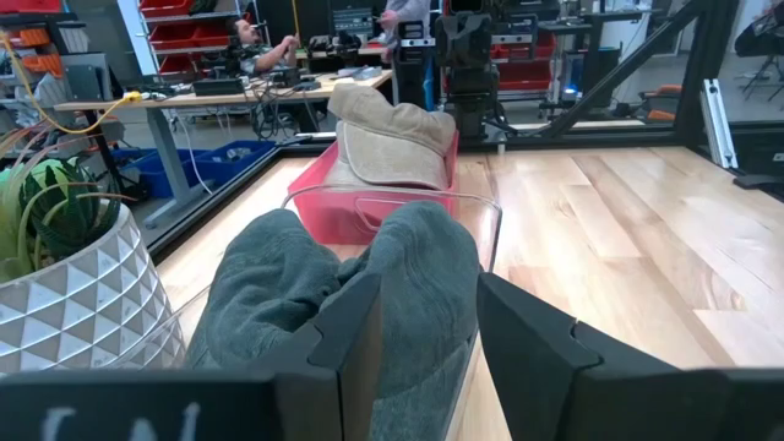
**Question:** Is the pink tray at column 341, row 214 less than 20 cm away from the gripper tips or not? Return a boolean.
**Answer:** false

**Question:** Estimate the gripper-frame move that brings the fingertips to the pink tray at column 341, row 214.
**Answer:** left by 7.3 cm, down by 8.8 cm, forward by 33.0 cm

